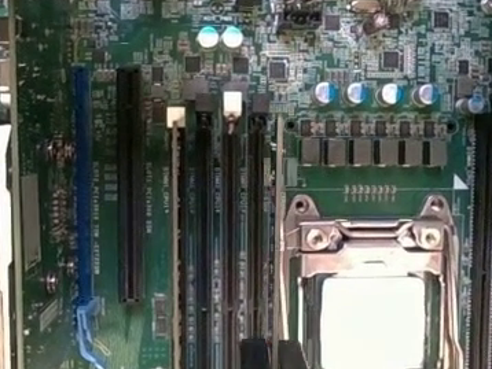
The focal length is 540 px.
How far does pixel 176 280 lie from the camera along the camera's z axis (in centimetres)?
18.7

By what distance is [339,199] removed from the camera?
0.719ft

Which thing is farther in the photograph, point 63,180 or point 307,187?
point 307,187

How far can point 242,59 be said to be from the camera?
0.699ft

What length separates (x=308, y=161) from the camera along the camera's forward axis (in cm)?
21.2

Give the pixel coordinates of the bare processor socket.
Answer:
(371, 316)

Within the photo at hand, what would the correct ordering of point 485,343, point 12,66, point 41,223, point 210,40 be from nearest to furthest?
point 12,66
point 41,223
point 210,40
point 485,343

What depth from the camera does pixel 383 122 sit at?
0.220 metres

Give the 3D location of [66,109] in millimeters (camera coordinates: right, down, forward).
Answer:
(-62, -26, 185)

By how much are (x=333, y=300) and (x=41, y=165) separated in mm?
121

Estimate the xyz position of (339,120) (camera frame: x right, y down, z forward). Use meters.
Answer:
(0.038, -0.026, 0.218)

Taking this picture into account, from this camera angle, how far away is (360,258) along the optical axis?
215 millimetres

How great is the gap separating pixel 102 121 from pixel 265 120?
0.064m

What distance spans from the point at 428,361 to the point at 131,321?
0.400ft

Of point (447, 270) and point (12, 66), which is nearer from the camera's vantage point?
point (12, 66)

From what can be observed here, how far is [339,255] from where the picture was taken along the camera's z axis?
215 millimetres

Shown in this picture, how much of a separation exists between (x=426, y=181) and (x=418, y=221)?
0.056 feet

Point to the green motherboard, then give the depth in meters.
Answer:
[382,34], 0.219 meters

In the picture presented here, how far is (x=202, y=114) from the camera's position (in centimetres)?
19.5
